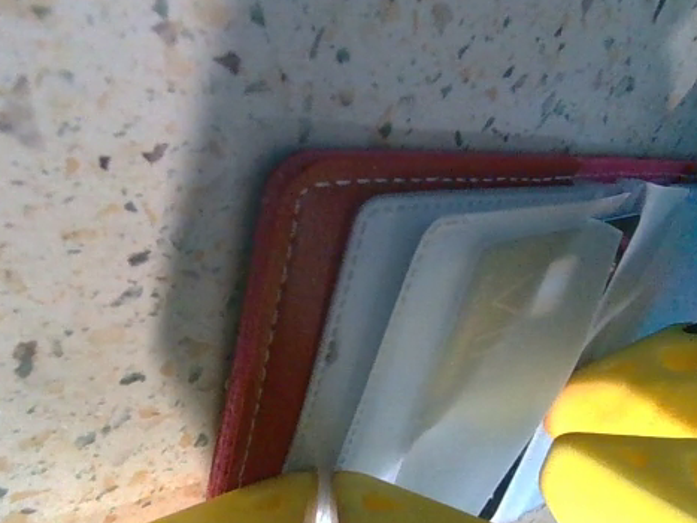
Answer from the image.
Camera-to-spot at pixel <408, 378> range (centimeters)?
9.0 centimetres from the camera.
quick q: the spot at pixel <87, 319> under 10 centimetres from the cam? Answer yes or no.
Yes.
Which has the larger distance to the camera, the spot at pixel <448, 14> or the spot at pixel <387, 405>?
Probably the spot at pixel <387, 405>.
